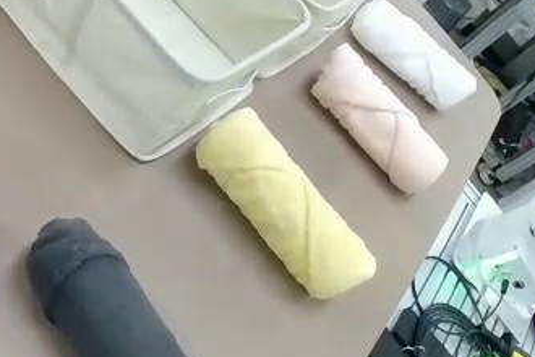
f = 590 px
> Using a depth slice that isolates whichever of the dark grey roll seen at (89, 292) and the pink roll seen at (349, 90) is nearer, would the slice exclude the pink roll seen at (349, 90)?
yes
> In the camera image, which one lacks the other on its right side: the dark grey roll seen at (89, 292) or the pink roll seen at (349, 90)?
the pink roll
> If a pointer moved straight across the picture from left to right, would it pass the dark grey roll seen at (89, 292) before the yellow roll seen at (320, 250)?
yes
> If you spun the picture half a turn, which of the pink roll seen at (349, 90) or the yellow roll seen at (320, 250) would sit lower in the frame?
the pink roll
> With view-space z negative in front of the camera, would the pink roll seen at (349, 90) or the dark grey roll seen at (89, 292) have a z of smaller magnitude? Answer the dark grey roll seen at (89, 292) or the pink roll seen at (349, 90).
the dark grey roll
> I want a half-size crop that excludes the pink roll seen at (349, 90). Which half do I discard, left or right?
right
